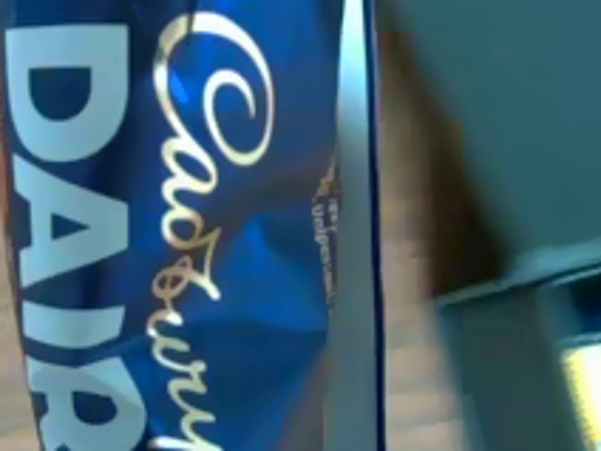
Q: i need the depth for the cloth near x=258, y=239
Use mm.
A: I can't find the cloth in this picture.
Q: is the camera less than 100 millimetres away from the blue Cadbury Dairy Milk bar near x=177, y=242
(Y/N)
A: Y
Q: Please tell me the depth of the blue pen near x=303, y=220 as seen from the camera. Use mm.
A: I can't tell, because I don't see any blue pen.
